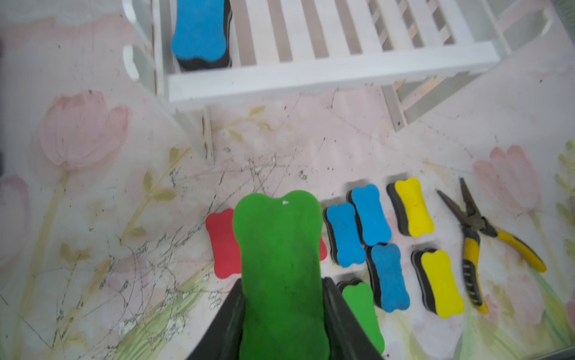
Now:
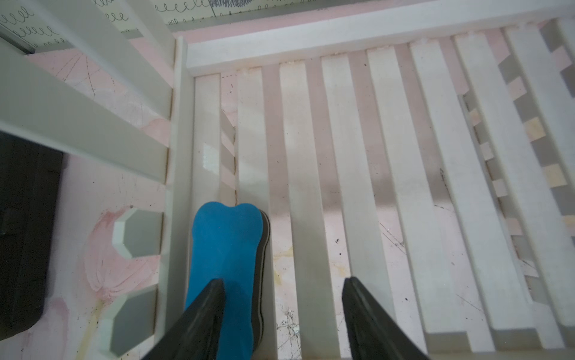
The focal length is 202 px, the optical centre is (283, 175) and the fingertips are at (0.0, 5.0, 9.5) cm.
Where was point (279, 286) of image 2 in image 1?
[241, 142]
